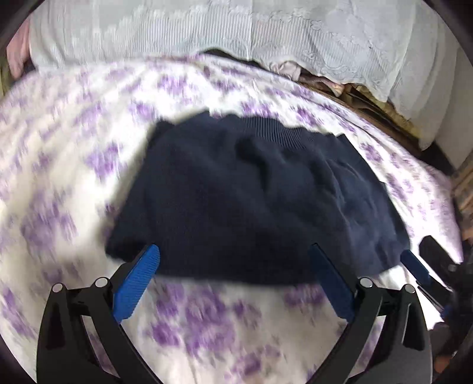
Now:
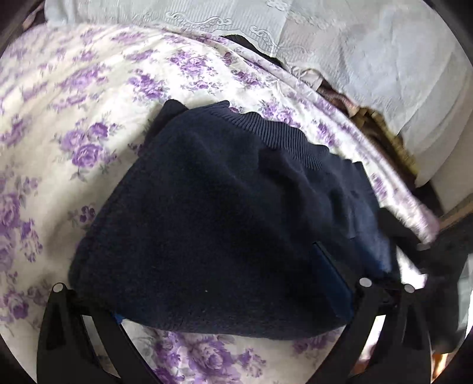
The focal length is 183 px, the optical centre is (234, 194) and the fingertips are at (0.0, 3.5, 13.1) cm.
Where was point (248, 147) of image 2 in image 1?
[225, 142]
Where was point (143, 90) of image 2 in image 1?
[139, 115]
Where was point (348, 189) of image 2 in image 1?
[332, 160]
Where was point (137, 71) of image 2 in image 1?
[132, 100]
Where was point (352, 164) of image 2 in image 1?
[335, 138]
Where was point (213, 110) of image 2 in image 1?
[195, 121]
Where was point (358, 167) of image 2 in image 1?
[342, 139]
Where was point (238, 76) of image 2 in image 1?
[217, 85]
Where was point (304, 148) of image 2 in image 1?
[278, 133]
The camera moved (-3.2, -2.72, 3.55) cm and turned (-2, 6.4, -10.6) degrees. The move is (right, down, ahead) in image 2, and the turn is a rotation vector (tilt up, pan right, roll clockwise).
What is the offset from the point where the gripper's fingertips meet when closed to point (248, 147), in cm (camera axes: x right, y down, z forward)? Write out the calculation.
Match in image 1: (225, 142)
Lens distortion: small
With the camera's turn undone = (225, 142) rotated by (2, -6.4, 10.6) degrees = (215, 132)
Shift in x = 215 - 248 = -33 px
Pixels from centre = 215 - 234 = -19 px
Depth = (focal length * move right - pixels from centre * move ahead) / shift = (183 * (-3.2) - (-19) * 3.55) / (-33) = (-585.6 - (-67.45)) / (-33) = -518.15 / (-33) = 15.7 cm
Right of the camera = (x - centre x) * depth / focal length = (248 - 234) * 15.7 / 183 = 1.2 cm
Down from the camera = (y - centre y) * depth / focal length = (147 - 194) * 15.7 / 183 = -4.0 cm
Offset = (right, down, depth) - fingertips = (1.2, -4.0, 15.7) - (0.0, 3.5, 13.1) = (1.2, -7.5, 2.6) cm
Between the fingers? no
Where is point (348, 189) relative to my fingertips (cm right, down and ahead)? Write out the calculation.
Match in image 1: (332, 160)
Lens distortion: too large to triangulate
Depth by eye ≈ 20.4 cm
Right of the camera ≈ 14.9 cm
Down from the camera ≈ -0.6 cm
Offset = (right, down, depth) - fingertips = (14.9, -0.6, 20.4) - (0.0, 3.5, 13.1) = (14.9, -4.1, 7.3) cm
Between the fingers? no
